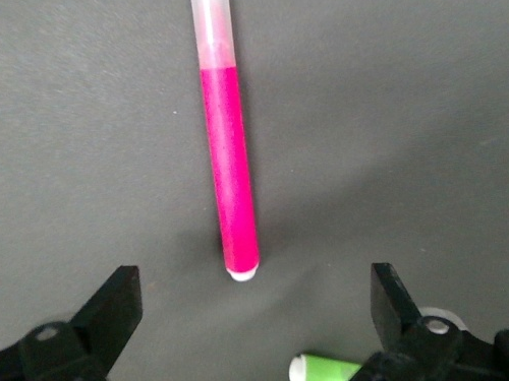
| shift to point the jaws at the marker at (x=228, y=166) | 1.3 centimeters left, then 5.1 centimeters up. |
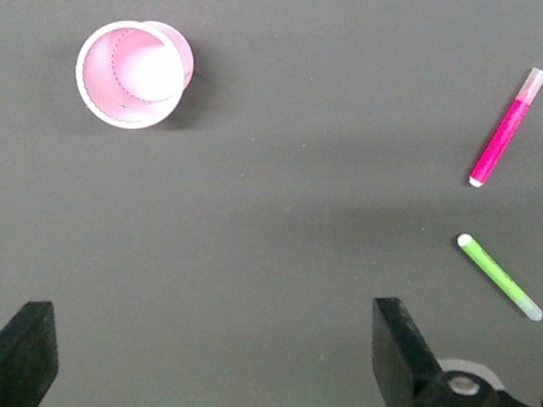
| shift to point the jaws at the pink cup at (x=133, y=74) | 10.8 centimeters left, then 8.4 centimeters up. |
